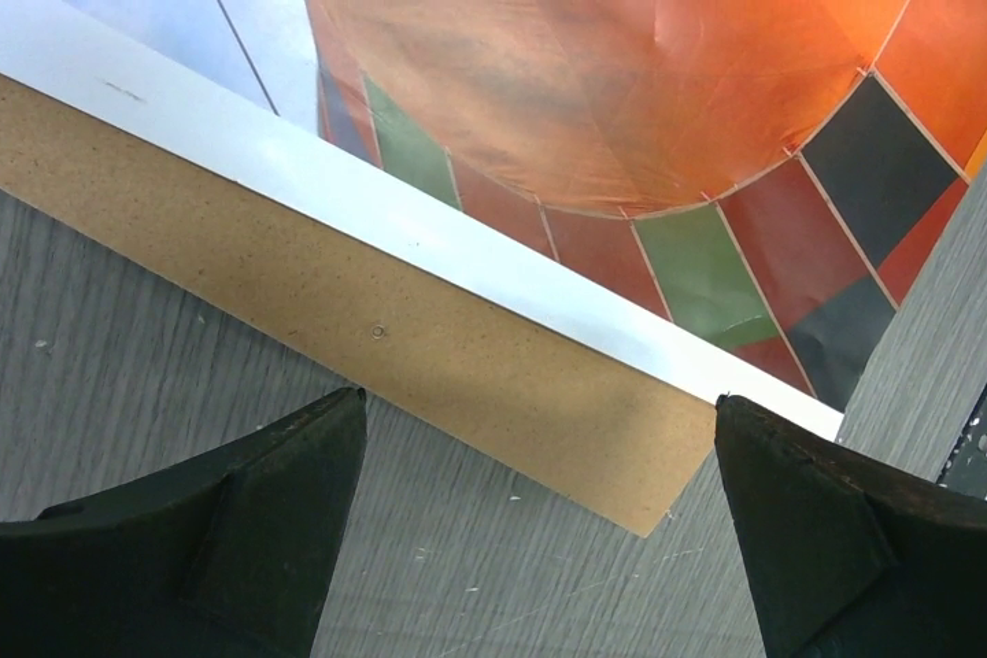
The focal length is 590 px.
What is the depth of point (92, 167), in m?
0.114
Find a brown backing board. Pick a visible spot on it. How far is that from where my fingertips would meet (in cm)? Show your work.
Where the fingertips would meet: at (539, 404), depth ~ 14.9 cm
Brown backing board: at (576, 418), depth ~ 17.2 cm
Forward = object depth - fingertip depth = 17.2 - 14.9 = 2.3 cm
Right of the fingertips ~ 1.0 cm
Down from the fingertips ~ 0.7 cm
Distance = sqrt(forward**2 + right**2 + down**2) = sqrt(2.3**2 + 1.0**2 + 0.7**2) = 2.6 cm
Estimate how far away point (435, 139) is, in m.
0.140
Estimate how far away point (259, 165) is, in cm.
12.6
